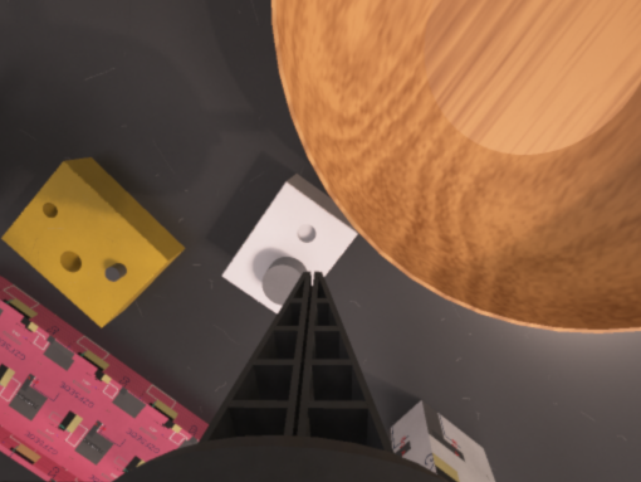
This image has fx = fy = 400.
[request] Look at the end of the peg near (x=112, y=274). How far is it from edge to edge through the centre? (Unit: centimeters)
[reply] Approximately 1.0 centimetres.
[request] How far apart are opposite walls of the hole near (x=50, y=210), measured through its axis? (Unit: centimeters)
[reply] Approximately 1.0 centimetres.
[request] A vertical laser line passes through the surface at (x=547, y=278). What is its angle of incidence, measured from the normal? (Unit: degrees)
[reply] Approximately 63°.
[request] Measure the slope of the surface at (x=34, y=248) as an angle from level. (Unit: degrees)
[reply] Approximately 0°.
